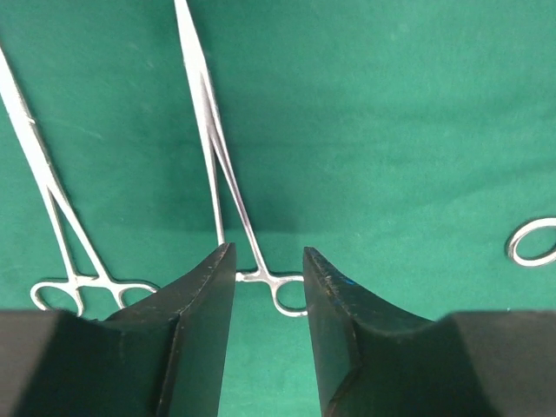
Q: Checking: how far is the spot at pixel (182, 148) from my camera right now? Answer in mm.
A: approx. 139 mm
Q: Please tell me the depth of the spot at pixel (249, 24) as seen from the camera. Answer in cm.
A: approx. 11.3 cm
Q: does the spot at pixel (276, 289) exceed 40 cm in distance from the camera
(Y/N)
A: N
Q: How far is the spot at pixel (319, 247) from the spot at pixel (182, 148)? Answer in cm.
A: approx. 7.8 cm
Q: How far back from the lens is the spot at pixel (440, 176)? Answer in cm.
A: approx. 14.2 cm
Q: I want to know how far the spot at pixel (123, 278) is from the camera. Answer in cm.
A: approx. 18.3 cm
